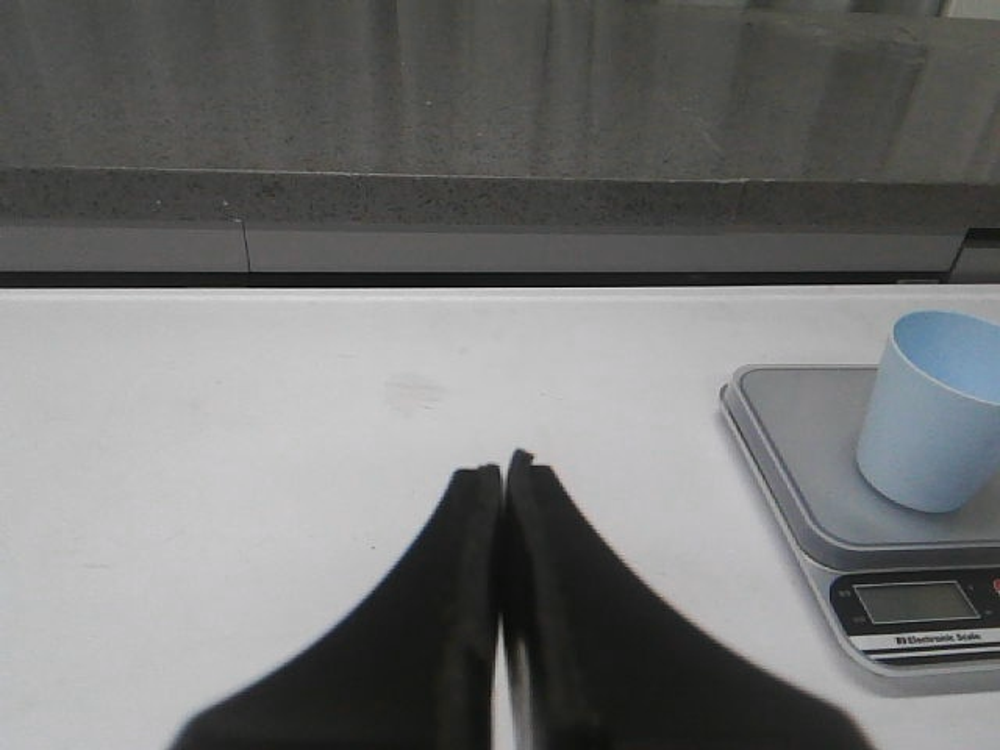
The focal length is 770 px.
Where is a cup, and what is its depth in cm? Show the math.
Location: (928, 444)
Endpoints: (928, 311), (928, 511)
Span in pixels = 511 - 311 = 200 px
Actual span ≈ 10.0 cm
Depth = focal length × actual span / span in pixels = 770 × 10.0 / 200 = 38.5 cm
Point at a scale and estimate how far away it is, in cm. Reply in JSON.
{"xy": [903, 582], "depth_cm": 37.7}
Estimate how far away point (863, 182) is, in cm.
57.5
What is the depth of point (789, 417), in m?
0.444
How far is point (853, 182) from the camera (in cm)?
57.3
